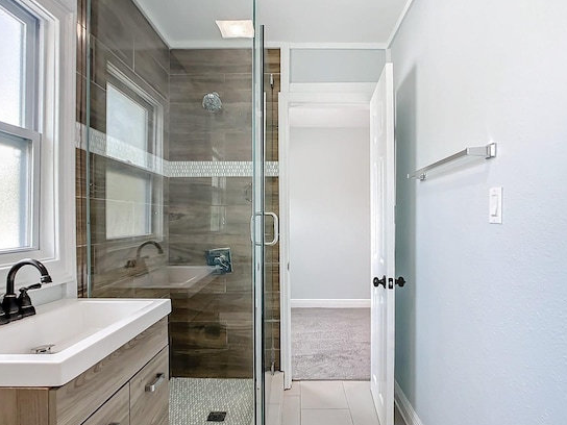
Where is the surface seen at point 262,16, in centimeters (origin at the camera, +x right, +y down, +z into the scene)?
(-14, -130, 258)

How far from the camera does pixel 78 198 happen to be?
73.5 inches

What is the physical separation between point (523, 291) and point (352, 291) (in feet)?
14.1

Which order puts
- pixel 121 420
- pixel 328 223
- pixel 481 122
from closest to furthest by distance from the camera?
1. pixel 121 420
2. pixel 481 122
3. pixel 328 223

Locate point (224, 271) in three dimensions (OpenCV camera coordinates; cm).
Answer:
(-34, 34, 226)

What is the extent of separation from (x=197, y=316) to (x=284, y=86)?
1.79 meters

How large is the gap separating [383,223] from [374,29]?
142cm

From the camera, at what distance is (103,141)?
2.02 meters

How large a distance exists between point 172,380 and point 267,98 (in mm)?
1926

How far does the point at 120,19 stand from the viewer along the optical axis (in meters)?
2.10

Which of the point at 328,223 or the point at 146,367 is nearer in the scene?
the point at 146,367

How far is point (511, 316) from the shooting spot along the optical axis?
1.23 m

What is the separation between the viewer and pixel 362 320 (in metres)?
4.75

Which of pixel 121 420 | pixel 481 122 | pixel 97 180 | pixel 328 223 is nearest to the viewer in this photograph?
pixel 121 420

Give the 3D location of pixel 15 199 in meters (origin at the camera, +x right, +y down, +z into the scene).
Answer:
(-1.07, -0.05, 1.55)

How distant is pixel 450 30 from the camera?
1.74 meters

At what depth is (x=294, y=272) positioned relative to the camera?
5.43 meters

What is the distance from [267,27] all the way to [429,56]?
1.24 meters

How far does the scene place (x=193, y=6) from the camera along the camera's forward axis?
6.95 feet

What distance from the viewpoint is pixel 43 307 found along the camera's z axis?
1495mm

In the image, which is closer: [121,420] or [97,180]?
[121,420]

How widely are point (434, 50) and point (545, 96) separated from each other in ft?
3.33
